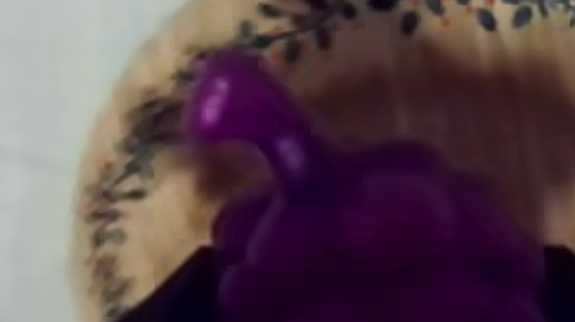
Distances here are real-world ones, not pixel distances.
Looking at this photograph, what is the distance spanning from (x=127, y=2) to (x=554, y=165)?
15.8 cm

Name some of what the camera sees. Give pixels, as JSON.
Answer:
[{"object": "grapes", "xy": [387, 295]}]

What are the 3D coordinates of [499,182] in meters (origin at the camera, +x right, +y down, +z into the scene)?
(0.067, 0.007, 0.193)

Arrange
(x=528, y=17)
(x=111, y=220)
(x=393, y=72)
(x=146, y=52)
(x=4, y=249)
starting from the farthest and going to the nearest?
(x=4, y=249) > (x=111, y=220) > (x=146, y=52) > (x=393, y=72) > (x=528, y=17)

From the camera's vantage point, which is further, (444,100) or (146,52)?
(146,52)

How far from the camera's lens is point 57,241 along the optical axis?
0.881 ft

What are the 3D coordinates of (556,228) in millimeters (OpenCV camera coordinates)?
(86, 23, 191)

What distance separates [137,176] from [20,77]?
2.79 inches

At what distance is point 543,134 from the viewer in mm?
182

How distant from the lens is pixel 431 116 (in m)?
0.192

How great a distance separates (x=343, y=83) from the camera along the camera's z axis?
0.198m

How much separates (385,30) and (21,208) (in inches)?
7.24

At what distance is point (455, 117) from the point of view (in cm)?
19.0

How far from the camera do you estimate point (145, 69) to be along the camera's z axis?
0.713 feet

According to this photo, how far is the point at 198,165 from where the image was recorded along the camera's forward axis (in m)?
0.225

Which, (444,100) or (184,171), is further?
(184,171)

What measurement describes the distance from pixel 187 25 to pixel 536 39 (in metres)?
0.112

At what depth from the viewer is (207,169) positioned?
225 mm
